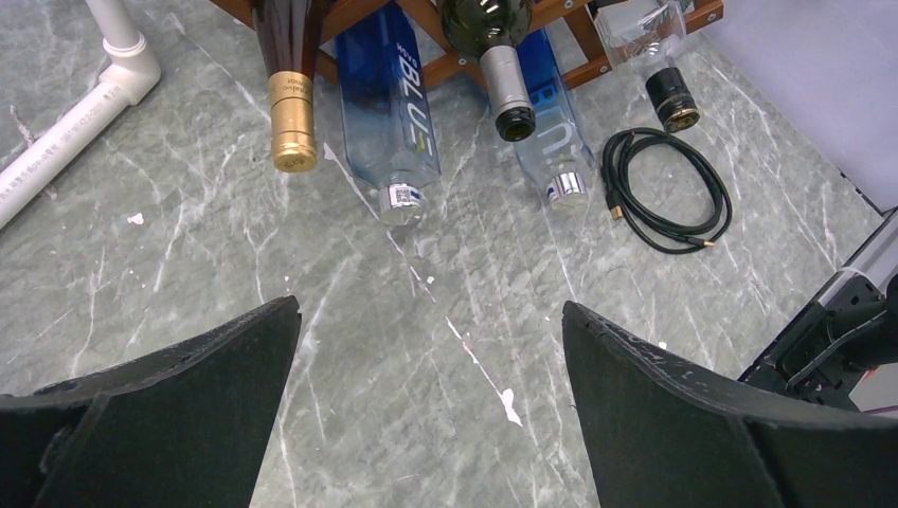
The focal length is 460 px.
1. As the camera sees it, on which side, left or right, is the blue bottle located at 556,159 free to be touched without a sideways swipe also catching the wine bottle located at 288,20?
right
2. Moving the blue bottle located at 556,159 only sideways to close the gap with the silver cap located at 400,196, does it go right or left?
left
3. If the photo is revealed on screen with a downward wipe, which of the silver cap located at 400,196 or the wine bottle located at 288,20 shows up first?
the wine bottle
